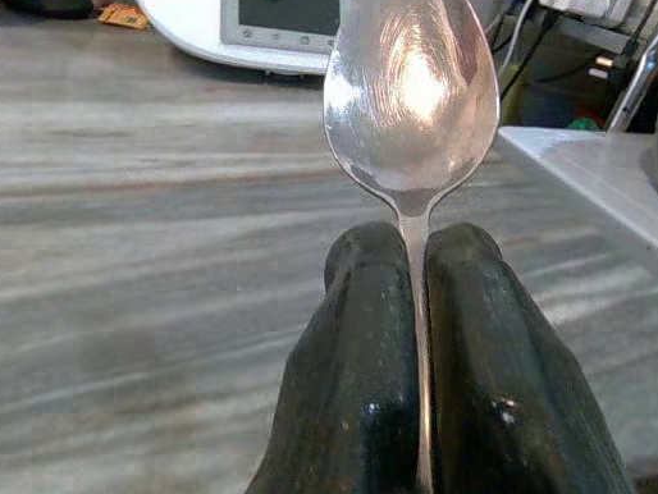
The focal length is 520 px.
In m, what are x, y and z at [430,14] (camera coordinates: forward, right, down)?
(0.120, 0.024, -0.055)

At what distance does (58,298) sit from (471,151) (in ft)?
0.535

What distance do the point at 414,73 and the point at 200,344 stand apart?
12.4 centimetres

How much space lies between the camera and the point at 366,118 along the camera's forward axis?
120 mm

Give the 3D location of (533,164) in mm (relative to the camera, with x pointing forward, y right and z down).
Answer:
(427, 173, -70)

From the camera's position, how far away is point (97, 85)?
398mm

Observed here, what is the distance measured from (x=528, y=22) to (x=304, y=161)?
48.7cm

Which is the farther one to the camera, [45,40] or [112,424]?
[45,40]

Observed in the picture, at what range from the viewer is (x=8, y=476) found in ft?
0.472

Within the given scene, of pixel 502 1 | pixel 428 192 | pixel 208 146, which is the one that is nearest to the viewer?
pixel 428 192

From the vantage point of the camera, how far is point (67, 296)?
20.3 centimetres

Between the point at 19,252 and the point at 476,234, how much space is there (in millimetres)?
198

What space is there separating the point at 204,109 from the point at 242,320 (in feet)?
0.756

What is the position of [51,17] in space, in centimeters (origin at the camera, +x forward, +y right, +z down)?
(54.4, -28.7, -23.9)

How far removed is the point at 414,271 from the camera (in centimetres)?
10.0

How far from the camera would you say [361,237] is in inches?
3.64

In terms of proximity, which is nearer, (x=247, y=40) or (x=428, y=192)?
(x=428, y=192)

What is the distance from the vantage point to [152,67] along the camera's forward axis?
1.486 feet

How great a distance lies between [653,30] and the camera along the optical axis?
1.629 ft

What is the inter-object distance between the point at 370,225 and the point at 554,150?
1.342 feet

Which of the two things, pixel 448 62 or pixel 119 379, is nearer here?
pixel 448 62

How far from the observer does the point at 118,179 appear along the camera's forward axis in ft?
0.919

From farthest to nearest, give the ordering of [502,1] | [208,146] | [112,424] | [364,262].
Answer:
[502,1], [208,146], [112,424], [364,262]
